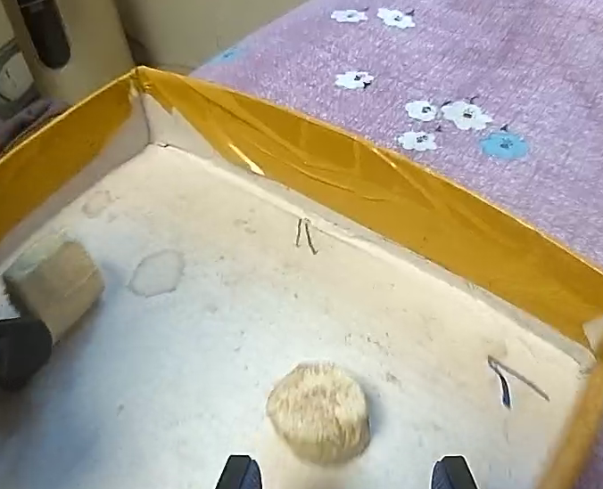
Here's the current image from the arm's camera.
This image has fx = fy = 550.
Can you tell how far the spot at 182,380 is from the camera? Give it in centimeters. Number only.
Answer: 18
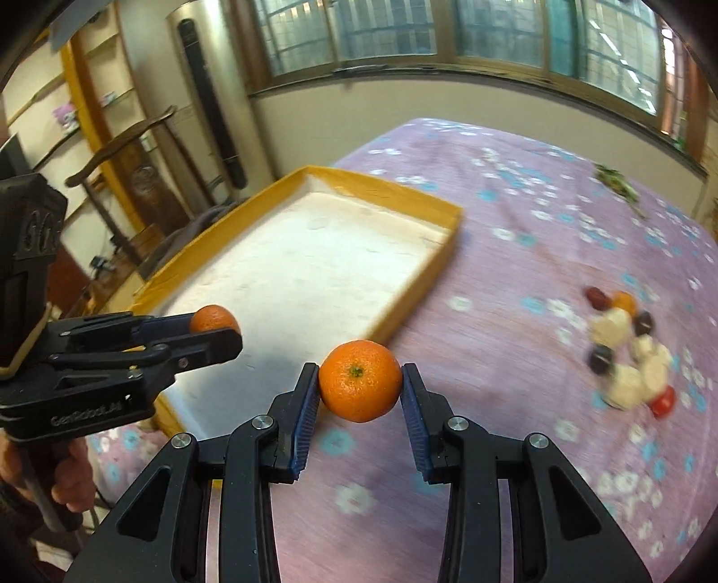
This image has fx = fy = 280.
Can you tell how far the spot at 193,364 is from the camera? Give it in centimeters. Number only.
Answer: 11
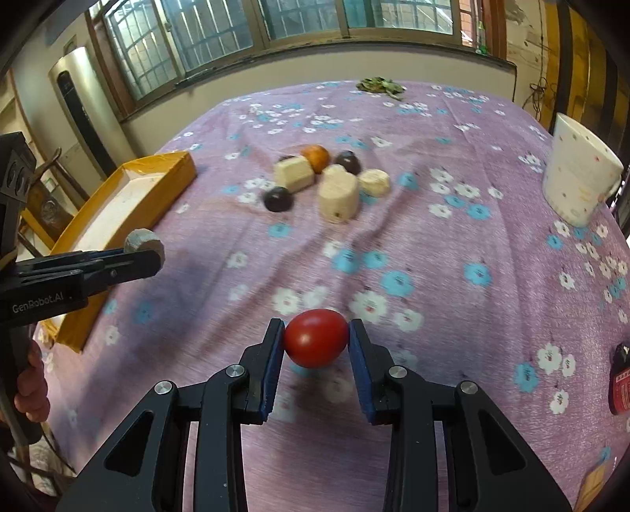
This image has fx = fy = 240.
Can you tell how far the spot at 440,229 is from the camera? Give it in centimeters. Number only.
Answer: 18
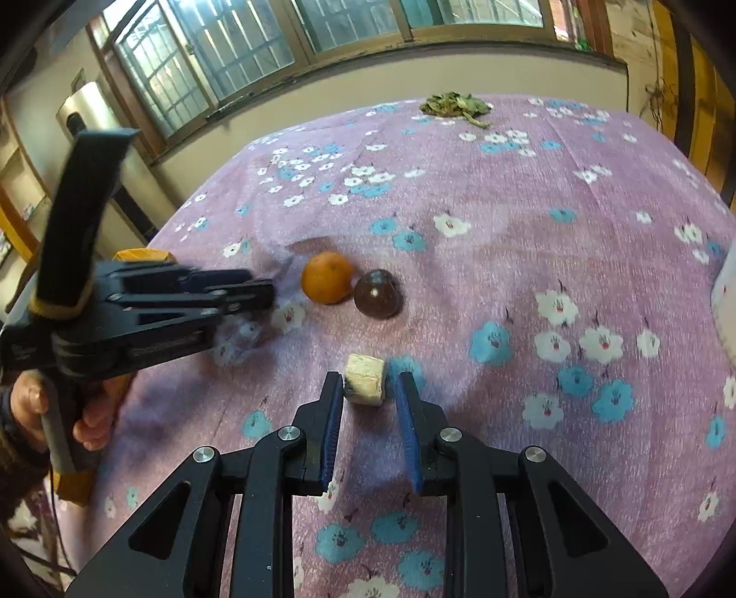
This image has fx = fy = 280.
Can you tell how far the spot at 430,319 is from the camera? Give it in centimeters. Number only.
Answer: 15
